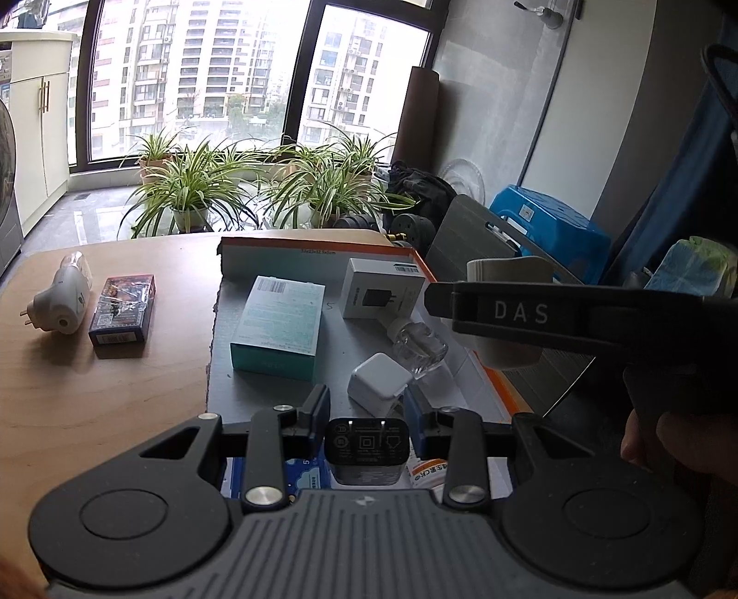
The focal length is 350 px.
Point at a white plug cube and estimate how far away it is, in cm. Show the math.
Position in the image: (378, 385)
Edge pixels: (361, 407), (396, 362)
Apparent span = sqrt((396 - 361)^2 + (407 - 362)^2) = 57 px
Real span ≈ 4.6 cm
Distance = focal length * real span / apparent span = 350 * 4.6 / 57 = 28.2 cm
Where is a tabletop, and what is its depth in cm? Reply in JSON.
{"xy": [92, 415], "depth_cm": 19.9}
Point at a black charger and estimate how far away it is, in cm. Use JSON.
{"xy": [367, 449], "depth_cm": 12.0}
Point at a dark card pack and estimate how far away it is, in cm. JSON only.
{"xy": [122, 309], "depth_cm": 26.9}
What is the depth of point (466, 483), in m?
0.064
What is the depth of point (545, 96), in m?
1.002
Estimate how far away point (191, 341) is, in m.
0.287
